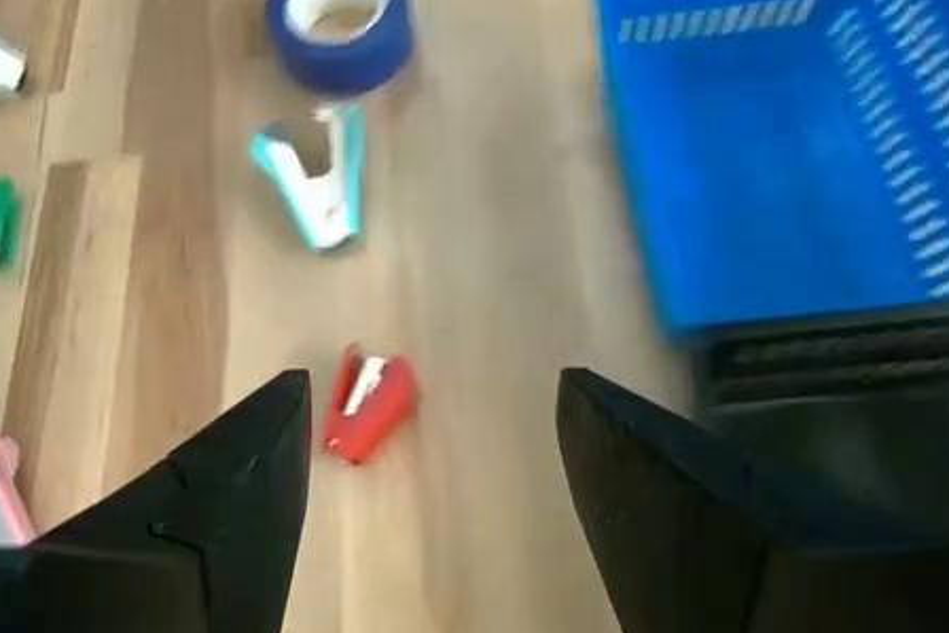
When the blue tape is moved to the teal staple remover, is the motion up or down in the image? -> down
What's the sideways direction that gets the gripper clear of the blue tape? -> right
Tell me whether the blue tape needs to go down or up in the image to reach the small red stapler. -> down
Can you tell me if the teal staple remover is right or left of the black basket located at (875, 449) in this shot? -> left
Would going 300 mm forward take the gripper's fingertips beyond the teal staple remover? Write 1 for yes and 0 for no. -> 1
Tell me whether the black basket located at (875, 449) needs to go down or up in the image to reach the blue tape. -> up
